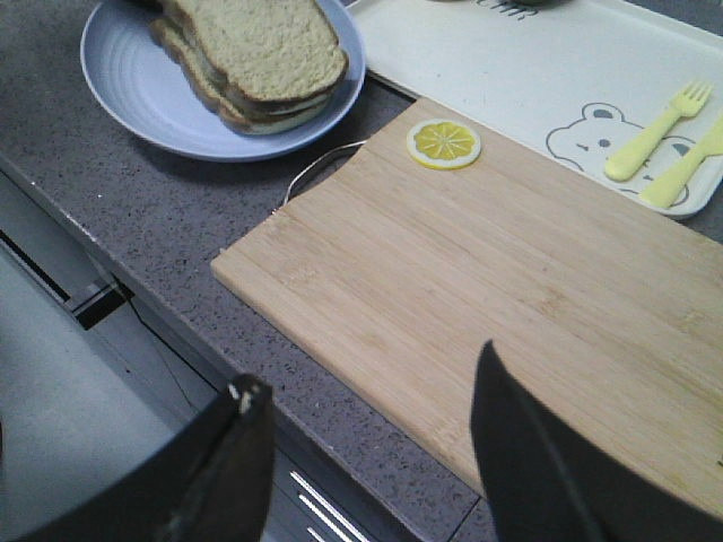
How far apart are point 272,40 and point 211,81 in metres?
0.062

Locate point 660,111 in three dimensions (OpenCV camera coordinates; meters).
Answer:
(0.262, -0.127, 0.487)

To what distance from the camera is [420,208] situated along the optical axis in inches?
15.67

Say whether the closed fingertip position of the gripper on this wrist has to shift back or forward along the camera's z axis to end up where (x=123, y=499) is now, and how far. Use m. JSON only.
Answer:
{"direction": "back", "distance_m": 0.046}

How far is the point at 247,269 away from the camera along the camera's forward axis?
364 mm

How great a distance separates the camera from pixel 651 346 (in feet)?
1.086

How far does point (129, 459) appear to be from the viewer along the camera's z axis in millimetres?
1115

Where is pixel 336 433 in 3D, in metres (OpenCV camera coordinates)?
(-0.012, 0.099, 0.314)

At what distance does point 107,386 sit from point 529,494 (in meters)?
1.280

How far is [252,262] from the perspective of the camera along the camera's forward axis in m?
0.367

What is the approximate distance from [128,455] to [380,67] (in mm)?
955

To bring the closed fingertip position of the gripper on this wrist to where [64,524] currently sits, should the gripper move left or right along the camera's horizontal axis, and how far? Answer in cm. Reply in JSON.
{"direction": "left", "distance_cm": 3.7}

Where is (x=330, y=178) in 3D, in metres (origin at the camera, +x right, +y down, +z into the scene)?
(-0.021, -0.059, 0.416)

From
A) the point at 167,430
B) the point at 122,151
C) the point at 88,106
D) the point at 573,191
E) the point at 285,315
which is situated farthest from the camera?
the point at 167,430

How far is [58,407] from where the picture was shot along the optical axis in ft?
3.871

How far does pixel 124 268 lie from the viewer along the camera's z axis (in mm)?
385

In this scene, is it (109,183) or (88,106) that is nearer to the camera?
(109,183)

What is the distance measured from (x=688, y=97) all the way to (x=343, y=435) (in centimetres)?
42.1

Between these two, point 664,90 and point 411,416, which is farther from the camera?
point 664,90

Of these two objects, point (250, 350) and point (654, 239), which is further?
point (654, 239)

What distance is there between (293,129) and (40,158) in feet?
0.667

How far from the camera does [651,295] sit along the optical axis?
353mm

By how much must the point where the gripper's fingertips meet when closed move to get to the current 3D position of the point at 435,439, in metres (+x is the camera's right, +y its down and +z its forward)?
(0.038, 0.065, 0.181)

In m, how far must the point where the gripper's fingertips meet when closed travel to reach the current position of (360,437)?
0.208

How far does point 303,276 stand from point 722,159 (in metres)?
0.348

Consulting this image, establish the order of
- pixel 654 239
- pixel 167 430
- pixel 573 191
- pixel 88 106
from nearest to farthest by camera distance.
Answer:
pixel 654 239, pixel 573 191, pixel 88 106, pixel 167 430

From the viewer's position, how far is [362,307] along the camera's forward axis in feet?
1.137
